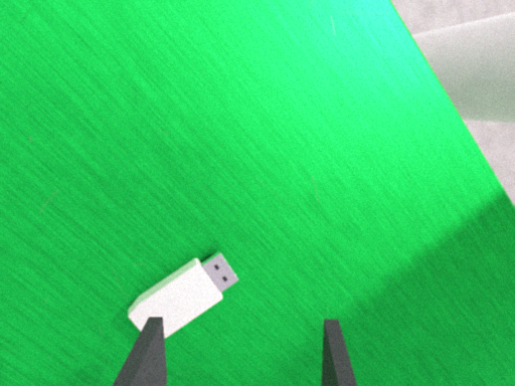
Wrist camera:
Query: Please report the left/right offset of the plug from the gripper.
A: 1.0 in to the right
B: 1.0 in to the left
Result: B
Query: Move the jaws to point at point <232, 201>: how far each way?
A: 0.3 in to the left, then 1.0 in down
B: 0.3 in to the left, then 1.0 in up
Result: B
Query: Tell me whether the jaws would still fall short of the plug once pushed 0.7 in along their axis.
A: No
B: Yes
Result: B
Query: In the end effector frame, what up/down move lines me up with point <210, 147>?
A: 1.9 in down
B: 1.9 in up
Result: B
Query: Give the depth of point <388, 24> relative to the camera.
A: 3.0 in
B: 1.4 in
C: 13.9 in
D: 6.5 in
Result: D
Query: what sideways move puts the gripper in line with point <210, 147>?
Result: 0.6 in to the left
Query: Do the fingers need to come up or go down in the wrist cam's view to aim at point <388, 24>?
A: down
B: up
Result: B
